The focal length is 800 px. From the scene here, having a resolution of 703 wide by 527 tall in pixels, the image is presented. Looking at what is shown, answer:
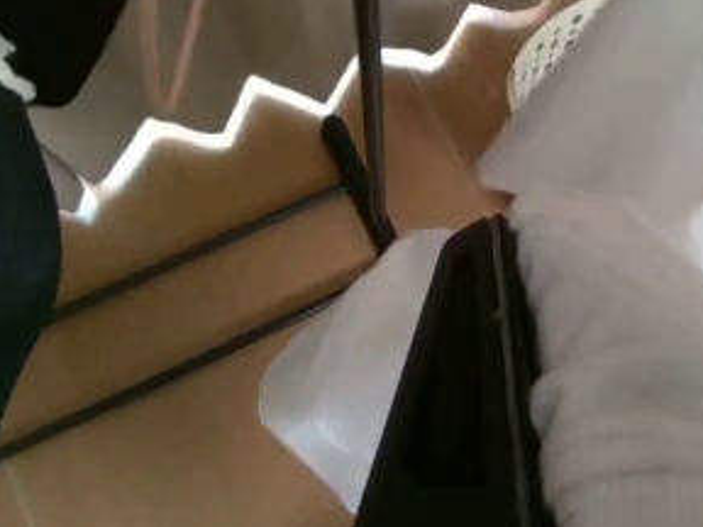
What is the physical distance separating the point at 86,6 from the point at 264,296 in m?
0.688

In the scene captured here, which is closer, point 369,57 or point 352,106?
point 369,57

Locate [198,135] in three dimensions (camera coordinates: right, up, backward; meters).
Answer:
(-0.252, 0.215, -1.397)

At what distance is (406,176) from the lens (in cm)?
137.2

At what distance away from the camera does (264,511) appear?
1245mm

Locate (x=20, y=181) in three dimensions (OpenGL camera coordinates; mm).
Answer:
(-245, 61, -638)

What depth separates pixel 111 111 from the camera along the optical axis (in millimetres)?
1204

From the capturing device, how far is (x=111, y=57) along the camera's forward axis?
110.9 centimetres

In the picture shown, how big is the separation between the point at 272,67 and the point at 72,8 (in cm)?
62.9

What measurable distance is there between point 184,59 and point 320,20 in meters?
0.205

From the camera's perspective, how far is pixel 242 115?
4.613 ft

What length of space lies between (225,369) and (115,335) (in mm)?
180

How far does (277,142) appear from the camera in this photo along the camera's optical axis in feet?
4.566

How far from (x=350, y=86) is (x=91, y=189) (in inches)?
18.05

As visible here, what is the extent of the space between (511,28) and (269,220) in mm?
562

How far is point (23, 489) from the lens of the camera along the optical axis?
1.271m

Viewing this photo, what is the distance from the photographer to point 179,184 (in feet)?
4.524

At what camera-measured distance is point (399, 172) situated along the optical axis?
137.5 cm

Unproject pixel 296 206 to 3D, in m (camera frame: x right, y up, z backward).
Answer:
(-0.087, 0.094, -1.348)
